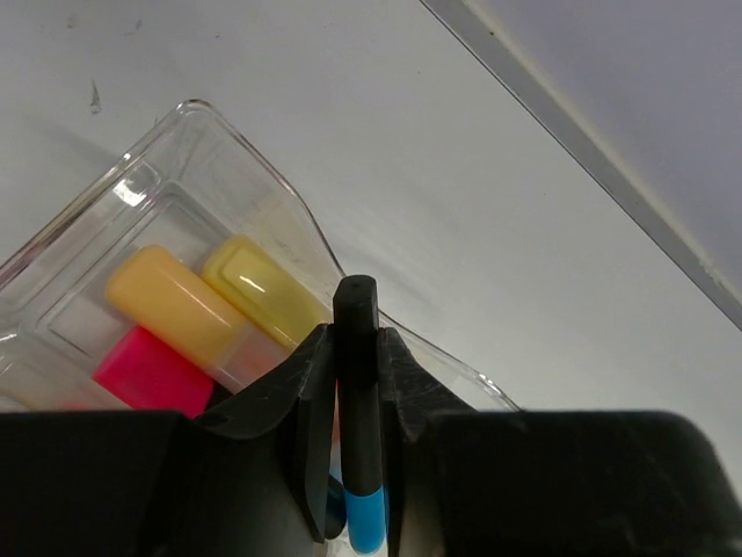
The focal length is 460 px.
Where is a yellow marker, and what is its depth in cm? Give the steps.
Pixel: (240, 272)
Opposite edges: (246, 314), (285, 270)
Apparent span = sqrt((285 - 246)**2 + (314 - 270)**2) = 59 px
Real span ~ 2.2 cm
Distance from the camera = focal length * real span / apparent span = 460 * 2.2 / 59 = 17.2 cm
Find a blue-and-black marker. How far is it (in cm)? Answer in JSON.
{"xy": [354, 302], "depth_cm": 12.5}
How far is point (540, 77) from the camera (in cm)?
27.1
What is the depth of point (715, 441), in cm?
35.9
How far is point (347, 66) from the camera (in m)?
0.204
